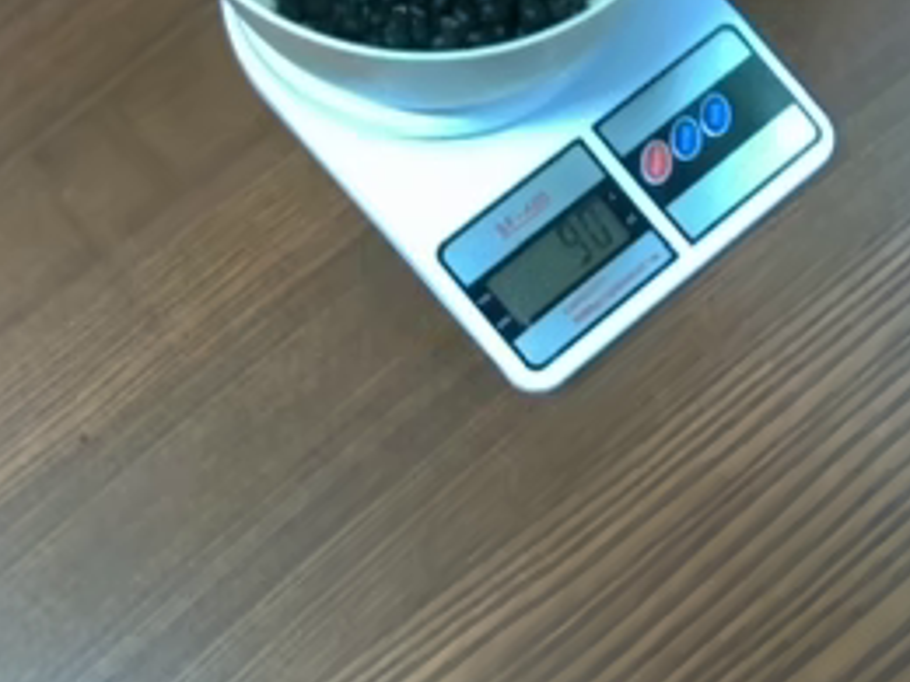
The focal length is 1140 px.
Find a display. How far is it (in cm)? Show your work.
Location: (582, 236)
Edge pixels: (502, 306), (615, 212)
Span in the image = √((615 - 502)² + (306 - 212)²) = 147 px
Actual span ≈ 5.2 cm
Depth = focal length · actual span / span in the image = 1140 · 5.2 / 147 = 40.3 cm
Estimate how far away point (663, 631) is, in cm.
38.8
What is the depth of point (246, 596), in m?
0.384
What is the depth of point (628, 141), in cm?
40.1
